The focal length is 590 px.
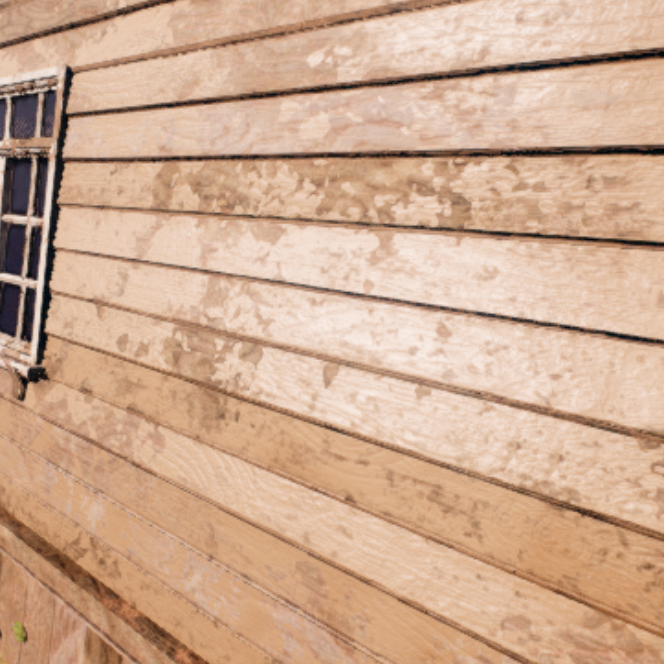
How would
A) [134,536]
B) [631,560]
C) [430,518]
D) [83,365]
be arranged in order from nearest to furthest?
[631,560] < [430,518] < [134,536] < [83,365]

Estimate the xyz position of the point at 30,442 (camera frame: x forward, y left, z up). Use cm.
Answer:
(284, 157, -58)

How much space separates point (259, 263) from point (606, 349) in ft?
3.55

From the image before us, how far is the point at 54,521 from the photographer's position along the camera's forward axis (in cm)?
275

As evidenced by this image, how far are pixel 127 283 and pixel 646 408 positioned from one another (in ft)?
6.23

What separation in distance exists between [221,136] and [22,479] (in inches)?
81.5

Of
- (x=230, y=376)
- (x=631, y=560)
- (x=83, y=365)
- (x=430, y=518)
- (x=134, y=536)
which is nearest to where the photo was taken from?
(x=631, y=560)

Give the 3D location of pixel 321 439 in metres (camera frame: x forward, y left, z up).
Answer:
(1.93, 0.04, -0.35)

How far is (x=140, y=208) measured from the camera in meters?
2.37

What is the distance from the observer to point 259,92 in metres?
2.04

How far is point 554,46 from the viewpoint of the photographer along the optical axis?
1552 mm

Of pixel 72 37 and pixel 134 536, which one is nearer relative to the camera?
pixel 134 536

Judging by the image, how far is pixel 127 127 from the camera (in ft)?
7.99

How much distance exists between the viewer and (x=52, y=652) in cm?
294

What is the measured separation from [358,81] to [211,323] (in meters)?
0.97

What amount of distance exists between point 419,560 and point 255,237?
1.16 m

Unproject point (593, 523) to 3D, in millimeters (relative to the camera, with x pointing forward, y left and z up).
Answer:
(1533, -610, -459)

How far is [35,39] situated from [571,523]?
10.4 ft

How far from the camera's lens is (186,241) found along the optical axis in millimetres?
2244

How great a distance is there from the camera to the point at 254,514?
2062mm

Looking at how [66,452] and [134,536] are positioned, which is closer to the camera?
[134,536]

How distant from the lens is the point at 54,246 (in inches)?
107

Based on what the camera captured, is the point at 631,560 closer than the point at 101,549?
Yes
